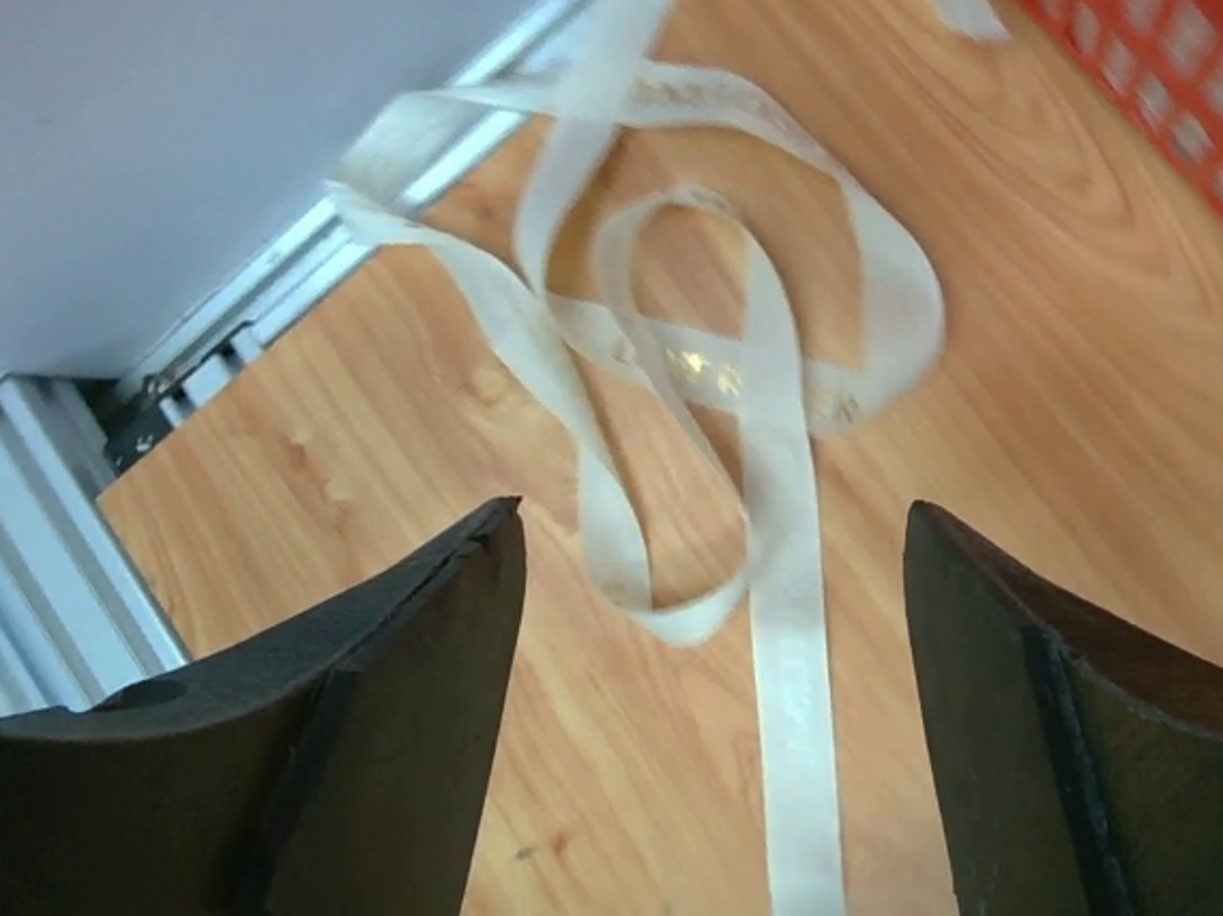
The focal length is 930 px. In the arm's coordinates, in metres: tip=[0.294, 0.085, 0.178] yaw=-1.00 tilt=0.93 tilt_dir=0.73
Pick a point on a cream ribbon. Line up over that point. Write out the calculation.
Cream ribbon: at (745, 374)
Going straight down, the gripper lands at: (811, 475)
Error right in the image ≈ -0.022 m
Error up in the image ≈ 0.033 m
Image right, in the arm's axes = (cos(yaw), sin(yaw)) = (cos(-1.00), sin(-1.00)) = (0.540, -0.841)
Image up, in the arm's axes = (-sin(yaw), cos(yaw)) = (0.841, 0.540)
Move = error right × image right + error up × image up = -0.022 × (0.540, -0.841) + 0.033 × (0.841, 0.540) = (0.016, 0.036) m
Goal = tip + move = (0.294, 0.085) + (0.016, 0.036) = (0.310, 0.121) m
Distance to move = √(0.016² + 0.036²) = 0.039 m
Lined up already (within 0.02 m)? 0.039 ≥ 0.02, so no
